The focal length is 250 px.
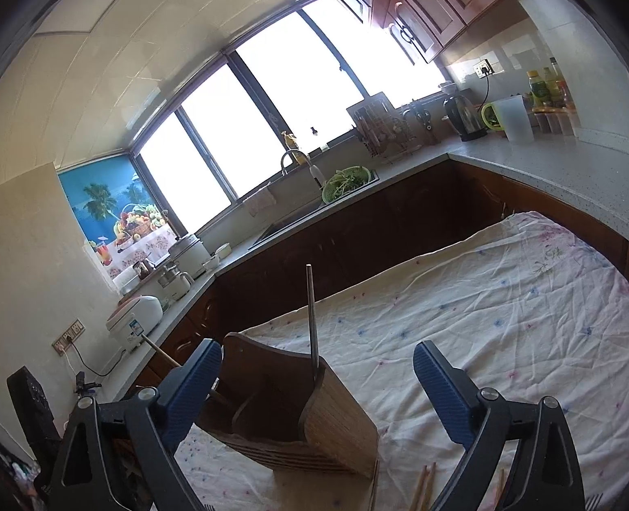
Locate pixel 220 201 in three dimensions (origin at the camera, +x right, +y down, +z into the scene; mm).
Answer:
(-812, -474, 2032)

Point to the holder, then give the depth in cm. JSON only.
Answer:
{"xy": [335, 431], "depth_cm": 15.8}

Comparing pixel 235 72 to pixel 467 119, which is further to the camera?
pixel 235 72

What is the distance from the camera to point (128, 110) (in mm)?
1343

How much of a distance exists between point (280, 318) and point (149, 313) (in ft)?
3.195

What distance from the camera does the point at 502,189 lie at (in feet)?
1.882

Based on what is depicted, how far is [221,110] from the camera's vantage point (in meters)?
1.698

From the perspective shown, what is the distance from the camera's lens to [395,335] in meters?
0.345

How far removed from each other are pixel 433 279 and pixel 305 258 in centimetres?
92.5

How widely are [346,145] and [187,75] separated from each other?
148.7 centimetres

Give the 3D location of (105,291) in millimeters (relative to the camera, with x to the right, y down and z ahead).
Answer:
(-1353, 208, 1185)

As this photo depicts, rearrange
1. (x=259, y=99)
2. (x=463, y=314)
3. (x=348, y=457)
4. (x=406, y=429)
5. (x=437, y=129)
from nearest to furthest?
(x=348, y=457) → (x=406, y=429) → (x=463, y=314) → (x=437, y=129) → (x=259, y=99)

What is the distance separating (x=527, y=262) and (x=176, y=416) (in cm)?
43.7

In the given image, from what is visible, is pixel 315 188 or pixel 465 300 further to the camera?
pixel 315 188

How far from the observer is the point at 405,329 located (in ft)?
1.117

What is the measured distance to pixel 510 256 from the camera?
31.5 cm

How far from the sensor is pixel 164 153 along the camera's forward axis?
1896mm

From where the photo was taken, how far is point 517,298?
25.2cm
